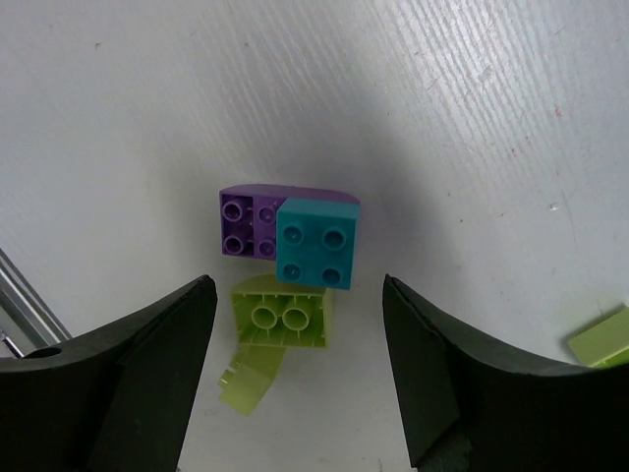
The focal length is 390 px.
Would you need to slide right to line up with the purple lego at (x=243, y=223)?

No.

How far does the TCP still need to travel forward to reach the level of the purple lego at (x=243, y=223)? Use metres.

Around 0.039 m to go.

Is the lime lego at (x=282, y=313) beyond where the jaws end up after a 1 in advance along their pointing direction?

No.

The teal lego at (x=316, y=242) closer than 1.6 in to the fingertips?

Yes.

